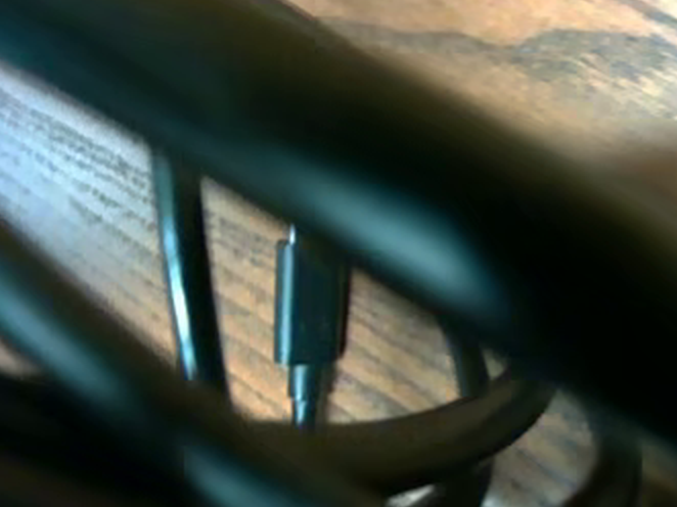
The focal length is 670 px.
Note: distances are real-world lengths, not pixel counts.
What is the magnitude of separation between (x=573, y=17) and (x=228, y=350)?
0.309ft

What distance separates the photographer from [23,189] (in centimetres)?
18.8

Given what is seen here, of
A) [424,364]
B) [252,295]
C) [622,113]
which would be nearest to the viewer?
[622,113]

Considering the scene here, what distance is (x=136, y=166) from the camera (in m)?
0.16

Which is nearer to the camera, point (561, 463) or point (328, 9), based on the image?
point (561, 463)

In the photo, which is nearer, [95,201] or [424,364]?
[424,364]

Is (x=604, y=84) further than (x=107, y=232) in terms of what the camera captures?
No

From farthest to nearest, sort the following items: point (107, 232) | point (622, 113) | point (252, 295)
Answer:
point (107, 232) → point (252, 295) → point (622, 113)

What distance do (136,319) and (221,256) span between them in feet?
0.11

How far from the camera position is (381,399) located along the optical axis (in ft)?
0.40

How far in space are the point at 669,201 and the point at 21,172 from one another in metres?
0.16

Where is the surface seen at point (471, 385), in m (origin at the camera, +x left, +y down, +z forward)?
(-0.023, 0.022, 0.109)

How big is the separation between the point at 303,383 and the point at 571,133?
6.8 centimetres

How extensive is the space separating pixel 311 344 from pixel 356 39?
0.06 meters

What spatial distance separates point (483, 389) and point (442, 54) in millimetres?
57

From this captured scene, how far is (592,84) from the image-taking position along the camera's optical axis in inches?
3.90

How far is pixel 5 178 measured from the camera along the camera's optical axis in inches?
7.60

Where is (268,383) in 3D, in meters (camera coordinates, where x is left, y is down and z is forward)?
(0.014, 0.027, 0.139)

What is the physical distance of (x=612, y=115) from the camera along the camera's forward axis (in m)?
0.10

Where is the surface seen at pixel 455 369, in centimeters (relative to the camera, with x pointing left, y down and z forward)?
(-2.0, 2.0, 11.3)

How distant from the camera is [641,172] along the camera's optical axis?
9.5cm

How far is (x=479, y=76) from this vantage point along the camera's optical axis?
0.11 metres

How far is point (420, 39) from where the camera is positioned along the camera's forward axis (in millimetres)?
117
